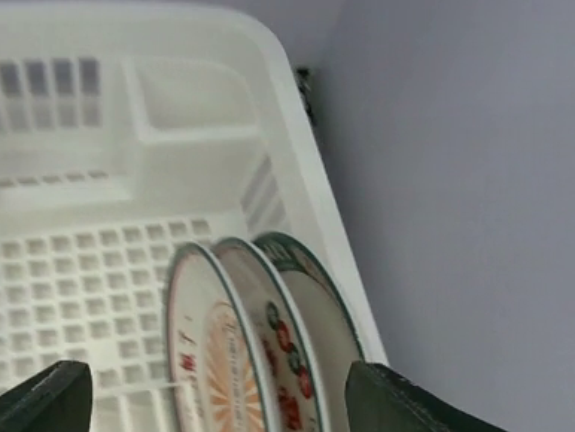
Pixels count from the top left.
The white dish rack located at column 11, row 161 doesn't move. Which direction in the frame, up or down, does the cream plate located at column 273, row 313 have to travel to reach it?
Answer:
up
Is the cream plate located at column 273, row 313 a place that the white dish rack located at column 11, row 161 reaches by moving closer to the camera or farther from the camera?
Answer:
closer
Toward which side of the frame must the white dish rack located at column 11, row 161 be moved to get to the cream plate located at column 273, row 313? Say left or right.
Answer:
right
